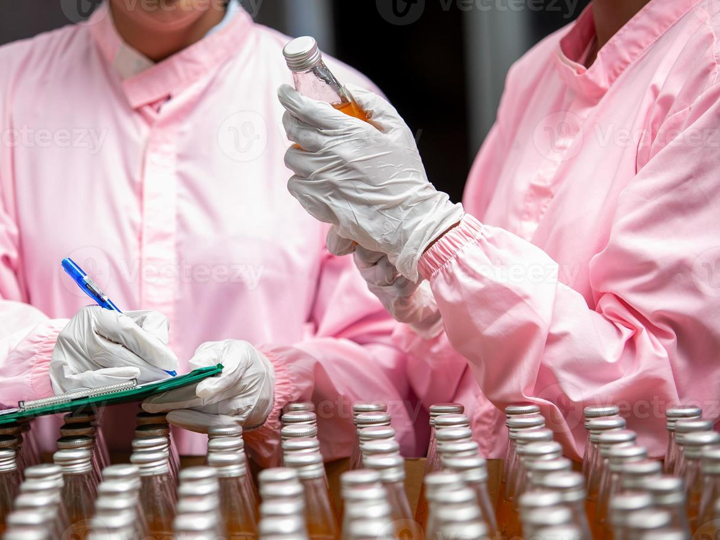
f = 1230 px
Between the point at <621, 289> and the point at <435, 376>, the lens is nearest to the point at <621, 289>.
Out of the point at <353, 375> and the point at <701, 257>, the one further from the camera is the point at <353, 375>.
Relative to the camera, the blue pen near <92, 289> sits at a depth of 117.1 centimetres.
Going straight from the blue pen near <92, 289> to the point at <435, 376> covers 38.5 centimetres.
